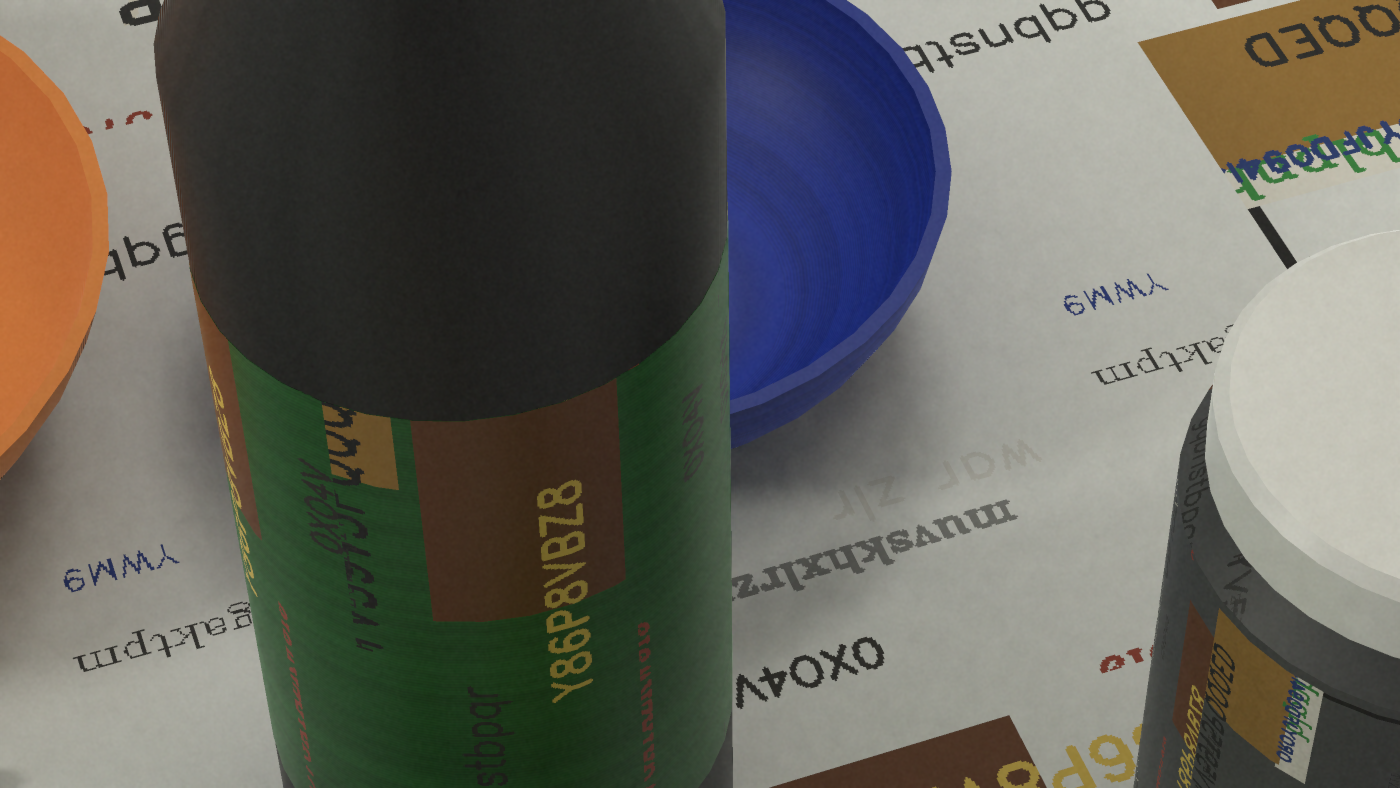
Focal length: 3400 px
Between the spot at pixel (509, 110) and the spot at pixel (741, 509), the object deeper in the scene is the spot at pixel (741, 509).
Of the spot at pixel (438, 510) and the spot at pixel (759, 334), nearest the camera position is the spot at pixel (438, 510).
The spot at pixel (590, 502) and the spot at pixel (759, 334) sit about 19.2 cm from each other.
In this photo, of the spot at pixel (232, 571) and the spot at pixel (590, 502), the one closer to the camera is the spot at pixel (590, 502).
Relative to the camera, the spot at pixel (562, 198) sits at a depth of 42.9 cm.
